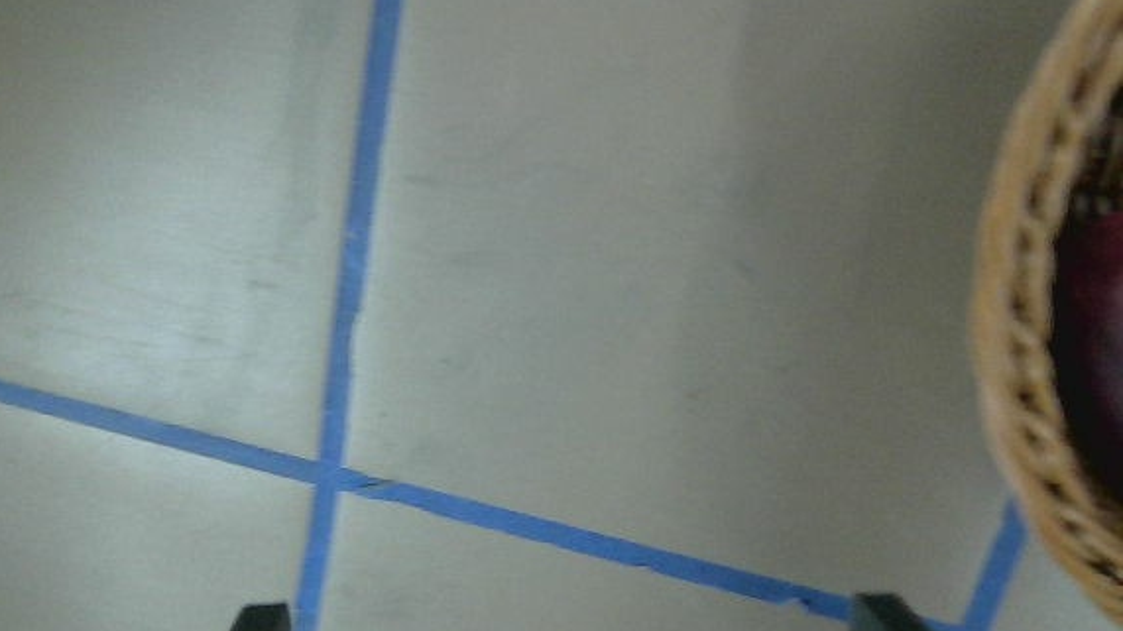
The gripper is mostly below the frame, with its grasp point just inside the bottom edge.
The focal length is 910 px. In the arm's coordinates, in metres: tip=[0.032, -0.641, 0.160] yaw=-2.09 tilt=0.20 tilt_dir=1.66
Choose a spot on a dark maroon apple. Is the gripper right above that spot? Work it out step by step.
Dark maroon apple: at (1090, 246)
Going straight down, the gripper lands at: (610, 364)
Error right in the picture ~ 0.122 m
Error up in the picture ~ 0.052 m
Picture right, in the arm's axes = (cos(yaw), sin(yaw)) = (cos(-2.09), sin(-2.09)) = (-0.496, -0.868)
Picture up, in the arm's axes = (-sin(yaw), cos(yaw)) = (0.868, -0.496)
Move = error right * picture right + error up * picture up = 0.122 * (-0.496, -0.868) + 0.052 * (0.868, -0.496) = (-0.015, -0.132) m
New position = tip + move = (0.032, -0.641) + (-0.015, -0.132) = (0.017, -0.773) m
Distance to move = sqrt((-0.015)**2 + (-0.132)**2) = 0.133 m
Lined up (within 0.02 m)? 0.133 >= 0.02, so no
